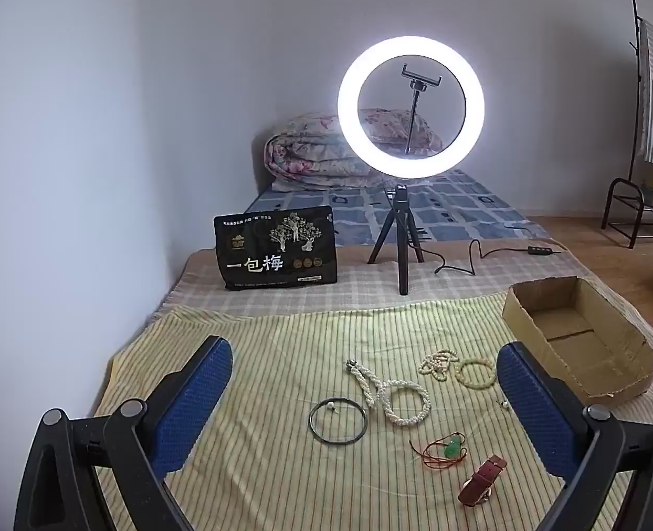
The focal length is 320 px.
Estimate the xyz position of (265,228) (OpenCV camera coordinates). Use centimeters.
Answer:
(-11.7, -7.0, 61.1)

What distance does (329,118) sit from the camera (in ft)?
3.98

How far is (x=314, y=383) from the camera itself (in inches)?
16.27

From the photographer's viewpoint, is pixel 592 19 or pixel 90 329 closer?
pixel 90 329

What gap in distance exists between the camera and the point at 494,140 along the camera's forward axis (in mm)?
1613

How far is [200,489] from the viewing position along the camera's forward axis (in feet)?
0.89

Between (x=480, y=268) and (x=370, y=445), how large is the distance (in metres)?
0.48

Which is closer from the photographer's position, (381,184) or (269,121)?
(381,184)

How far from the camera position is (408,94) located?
5.065 feet

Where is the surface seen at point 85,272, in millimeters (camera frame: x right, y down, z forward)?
(-365, 16, 388)

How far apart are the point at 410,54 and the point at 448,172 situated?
1.27 m

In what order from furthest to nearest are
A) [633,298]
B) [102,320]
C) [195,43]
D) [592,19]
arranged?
[592,19]
[633,298]
[195,43]
[102,320]

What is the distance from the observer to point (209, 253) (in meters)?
0.75

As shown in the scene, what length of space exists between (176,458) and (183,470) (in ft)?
1.02

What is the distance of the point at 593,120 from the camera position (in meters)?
1.42

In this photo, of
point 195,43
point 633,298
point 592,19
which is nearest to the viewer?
point 195,43

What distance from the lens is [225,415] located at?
0.37 meters

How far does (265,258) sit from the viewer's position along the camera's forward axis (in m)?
0.62

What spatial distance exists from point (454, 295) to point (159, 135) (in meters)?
0.68

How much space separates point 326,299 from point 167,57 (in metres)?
0.63

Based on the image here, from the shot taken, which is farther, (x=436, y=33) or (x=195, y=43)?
(x=436, y=33)

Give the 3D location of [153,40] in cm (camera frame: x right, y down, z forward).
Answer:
(-37.3, -44.6, 47.2)

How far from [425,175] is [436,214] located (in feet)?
1.64
